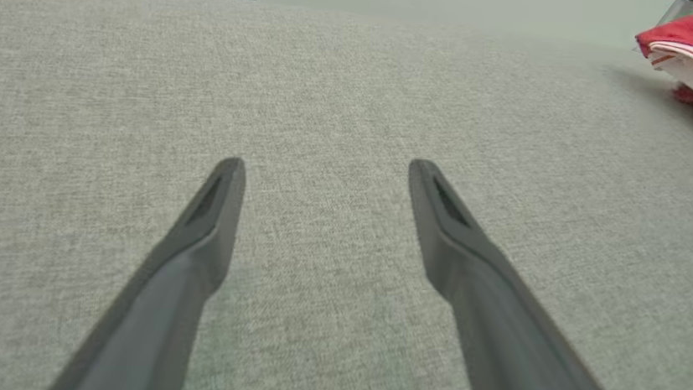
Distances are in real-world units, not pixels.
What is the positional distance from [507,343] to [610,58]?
471mm

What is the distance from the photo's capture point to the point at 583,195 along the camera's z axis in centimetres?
21.7

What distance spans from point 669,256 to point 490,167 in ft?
0.305

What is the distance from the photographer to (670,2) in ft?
2.926

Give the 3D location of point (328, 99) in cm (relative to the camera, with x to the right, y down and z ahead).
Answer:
(-0.9, -5.1, 21.1)

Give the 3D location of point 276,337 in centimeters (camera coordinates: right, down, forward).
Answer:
(-2.1, 4.2, 12.5)

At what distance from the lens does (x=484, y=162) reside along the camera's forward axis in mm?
212

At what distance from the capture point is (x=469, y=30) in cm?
36.7

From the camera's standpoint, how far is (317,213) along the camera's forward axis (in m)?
0.158

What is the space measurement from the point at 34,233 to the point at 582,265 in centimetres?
20.7

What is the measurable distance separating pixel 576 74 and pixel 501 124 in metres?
0.162

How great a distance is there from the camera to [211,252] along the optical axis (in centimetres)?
8.0

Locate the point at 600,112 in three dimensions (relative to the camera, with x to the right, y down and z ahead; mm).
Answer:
(182, -59, 297)

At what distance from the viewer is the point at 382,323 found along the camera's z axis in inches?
5.43

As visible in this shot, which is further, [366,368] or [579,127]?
[579,127]

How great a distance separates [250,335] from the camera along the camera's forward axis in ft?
0.403

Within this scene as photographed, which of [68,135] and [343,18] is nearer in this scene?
[68,135]

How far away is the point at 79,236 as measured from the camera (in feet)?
0.408

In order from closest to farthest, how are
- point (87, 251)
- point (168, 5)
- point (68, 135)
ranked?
point (87, 251) → point (68, 135) → point (168, 5)

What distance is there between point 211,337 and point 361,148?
0.107 meters

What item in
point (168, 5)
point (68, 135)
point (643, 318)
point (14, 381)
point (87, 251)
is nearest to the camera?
point (14, 381)

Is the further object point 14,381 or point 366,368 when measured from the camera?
point 366,368

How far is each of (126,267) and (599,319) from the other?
0.172m
